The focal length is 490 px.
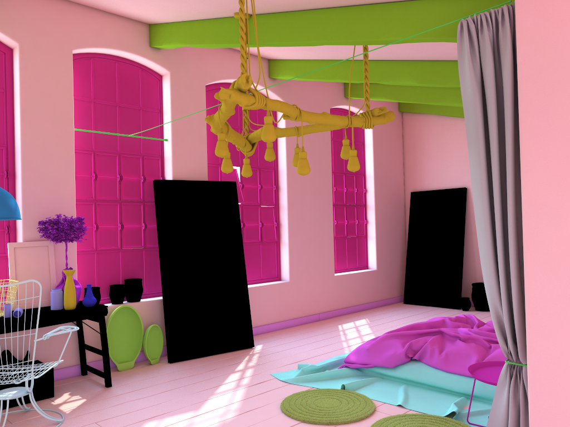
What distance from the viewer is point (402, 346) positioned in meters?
4.92

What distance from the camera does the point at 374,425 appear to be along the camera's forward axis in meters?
3.78

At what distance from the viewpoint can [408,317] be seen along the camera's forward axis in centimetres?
819

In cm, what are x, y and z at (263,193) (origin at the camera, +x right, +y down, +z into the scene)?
(-33, -40, 767)

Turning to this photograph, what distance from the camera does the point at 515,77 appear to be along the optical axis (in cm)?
283

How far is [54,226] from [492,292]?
411 cm

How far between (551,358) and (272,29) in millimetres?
3492

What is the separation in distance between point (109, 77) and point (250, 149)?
2.41 meters

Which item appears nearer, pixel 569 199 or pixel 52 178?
pixel 569 199

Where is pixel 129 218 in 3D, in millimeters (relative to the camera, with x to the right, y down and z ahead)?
(-1919, -5, 6112)

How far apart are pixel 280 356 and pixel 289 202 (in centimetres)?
262

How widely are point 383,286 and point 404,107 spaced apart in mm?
3613

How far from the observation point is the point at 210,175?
698 cm

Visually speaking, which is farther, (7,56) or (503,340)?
(7,56)

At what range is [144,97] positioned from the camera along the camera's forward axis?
248 inches

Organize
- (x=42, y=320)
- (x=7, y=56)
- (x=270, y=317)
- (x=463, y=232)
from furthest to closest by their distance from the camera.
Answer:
(x=463, y=232) → (x=270, y=317) → (x=7, y=56) → (x=42, y=320)

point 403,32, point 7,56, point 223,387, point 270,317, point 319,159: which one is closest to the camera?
point 403,32

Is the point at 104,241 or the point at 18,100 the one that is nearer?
the point at 18,100

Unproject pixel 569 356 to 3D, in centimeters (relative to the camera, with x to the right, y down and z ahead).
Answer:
(144, 69, 249)

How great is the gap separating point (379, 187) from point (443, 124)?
1717 millimetres

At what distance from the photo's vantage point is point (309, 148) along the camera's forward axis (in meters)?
8.13

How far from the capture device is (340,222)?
29.3ft

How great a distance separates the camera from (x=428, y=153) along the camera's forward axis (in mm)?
9687
